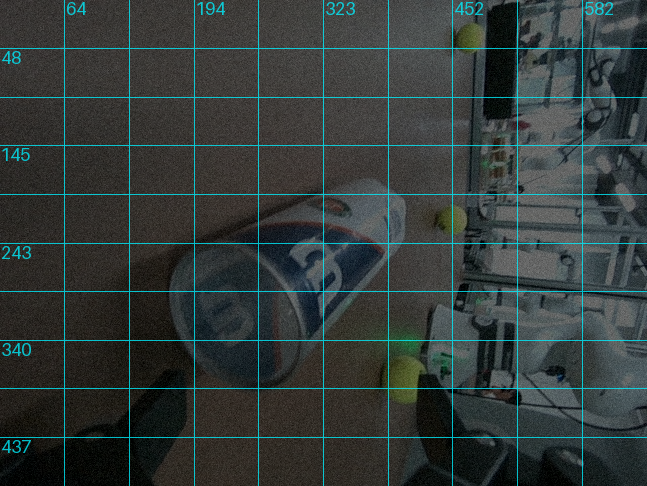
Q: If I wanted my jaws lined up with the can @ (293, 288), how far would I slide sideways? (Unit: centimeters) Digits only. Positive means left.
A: +0.4
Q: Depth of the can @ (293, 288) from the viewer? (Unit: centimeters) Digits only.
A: 17.2
